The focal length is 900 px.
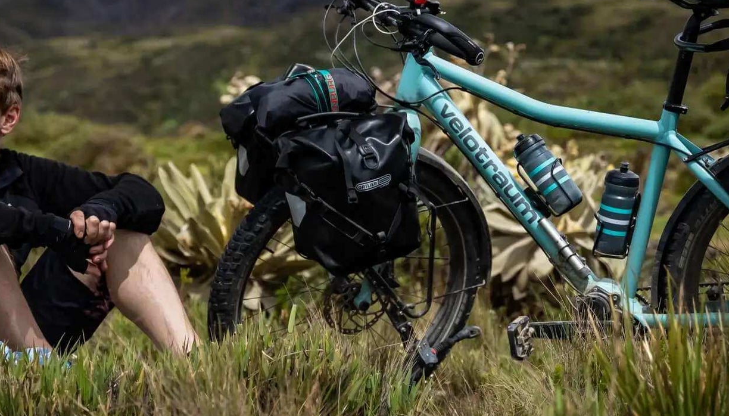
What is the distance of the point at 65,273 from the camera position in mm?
2993

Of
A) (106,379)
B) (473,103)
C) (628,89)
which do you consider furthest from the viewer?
(628,89)

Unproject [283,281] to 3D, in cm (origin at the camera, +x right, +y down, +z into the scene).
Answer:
(-39, 35, 430)

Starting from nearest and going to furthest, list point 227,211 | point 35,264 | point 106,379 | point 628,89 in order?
point 106,379 < point 35,264 < point 227,211 < point 628,89

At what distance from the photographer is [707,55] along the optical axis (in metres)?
17.8

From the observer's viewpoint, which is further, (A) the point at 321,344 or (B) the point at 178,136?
(B) the point at 178,136

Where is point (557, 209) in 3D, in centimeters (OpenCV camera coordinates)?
(66, 0, 314)

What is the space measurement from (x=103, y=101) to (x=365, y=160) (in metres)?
18.6

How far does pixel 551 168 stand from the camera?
3.15 m

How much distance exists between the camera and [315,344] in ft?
8.60

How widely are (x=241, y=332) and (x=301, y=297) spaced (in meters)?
0.97

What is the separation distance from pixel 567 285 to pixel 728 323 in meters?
0.57

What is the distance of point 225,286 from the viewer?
3.01 m

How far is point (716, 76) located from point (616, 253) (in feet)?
45.6

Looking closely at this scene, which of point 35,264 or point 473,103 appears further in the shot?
point 473,103

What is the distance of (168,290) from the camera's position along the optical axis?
305 cm

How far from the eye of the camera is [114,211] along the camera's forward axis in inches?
110

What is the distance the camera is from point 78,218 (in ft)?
8.75

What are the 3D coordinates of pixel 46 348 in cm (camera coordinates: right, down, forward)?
(-101, 45, 278)

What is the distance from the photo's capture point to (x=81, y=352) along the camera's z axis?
2.54 metres

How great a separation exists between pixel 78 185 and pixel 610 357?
5.92 ft

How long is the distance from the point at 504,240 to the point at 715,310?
1.70m

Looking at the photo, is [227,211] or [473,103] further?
[473,103]
